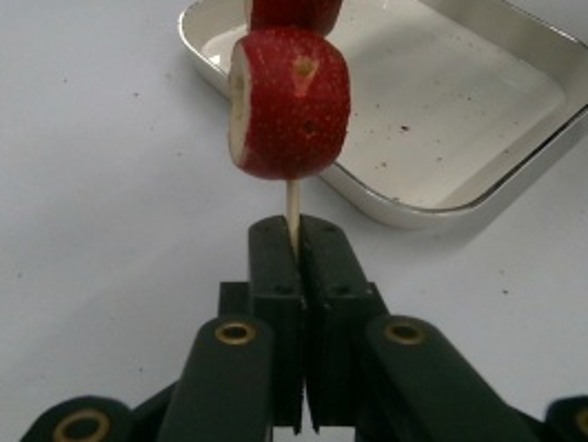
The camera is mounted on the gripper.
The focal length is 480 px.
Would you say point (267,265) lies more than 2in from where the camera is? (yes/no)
Yes.

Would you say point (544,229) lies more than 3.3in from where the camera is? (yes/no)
Yes.

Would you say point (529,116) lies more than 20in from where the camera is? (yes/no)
No.

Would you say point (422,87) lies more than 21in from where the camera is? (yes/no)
No.

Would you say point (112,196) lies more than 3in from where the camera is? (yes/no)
Yes.

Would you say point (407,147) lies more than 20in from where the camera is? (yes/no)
No.

